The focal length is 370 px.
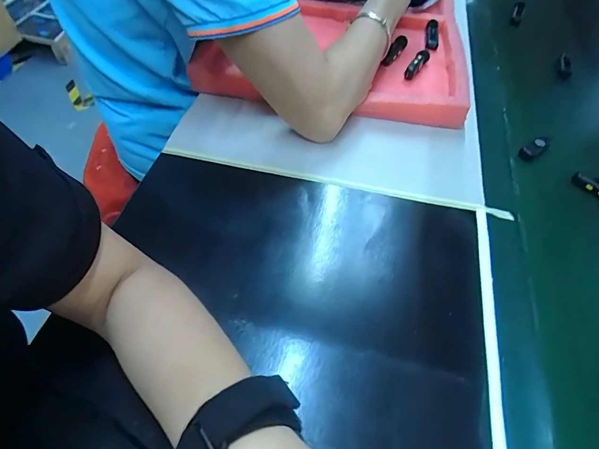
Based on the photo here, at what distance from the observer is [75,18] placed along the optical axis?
17.28 inches

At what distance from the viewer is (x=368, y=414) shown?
0.282 meters

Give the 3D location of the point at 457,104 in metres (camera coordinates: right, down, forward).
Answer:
(0.195, -0.148, 0.463)

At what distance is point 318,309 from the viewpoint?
1.069 ft

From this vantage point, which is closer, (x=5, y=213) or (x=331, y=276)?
(x=5, y=213)

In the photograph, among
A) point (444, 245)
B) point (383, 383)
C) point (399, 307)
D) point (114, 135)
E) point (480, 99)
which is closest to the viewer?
point (383, 383)

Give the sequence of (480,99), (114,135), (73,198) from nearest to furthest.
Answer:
(73,198)
(114,135)
(480,99)

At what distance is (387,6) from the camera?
0.538 metres

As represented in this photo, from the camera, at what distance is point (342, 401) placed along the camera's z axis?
0.288 meters

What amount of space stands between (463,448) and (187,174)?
38.4cm

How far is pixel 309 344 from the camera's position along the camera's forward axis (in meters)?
0.308

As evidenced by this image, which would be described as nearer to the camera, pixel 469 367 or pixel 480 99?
pixel 469 367

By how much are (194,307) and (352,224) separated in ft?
0.629

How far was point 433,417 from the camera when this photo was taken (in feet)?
0.909

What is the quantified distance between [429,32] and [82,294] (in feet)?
1.905

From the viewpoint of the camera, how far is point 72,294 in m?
0.243

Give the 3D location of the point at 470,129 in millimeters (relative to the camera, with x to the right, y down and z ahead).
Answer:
(216, -119, 472)

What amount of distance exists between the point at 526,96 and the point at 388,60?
704 millimetres

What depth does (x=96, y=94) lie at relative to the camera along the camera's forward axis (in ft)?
1.834

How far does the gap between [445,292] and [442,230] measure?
7.5 centimetres

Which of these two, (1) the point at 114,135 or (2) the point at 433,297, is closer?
(2) the point at 433,297

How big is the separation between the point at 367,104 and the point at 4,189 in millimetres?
384

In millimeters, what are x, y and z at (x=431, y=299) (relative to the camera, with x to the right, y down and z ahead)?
(120, 68, 336)
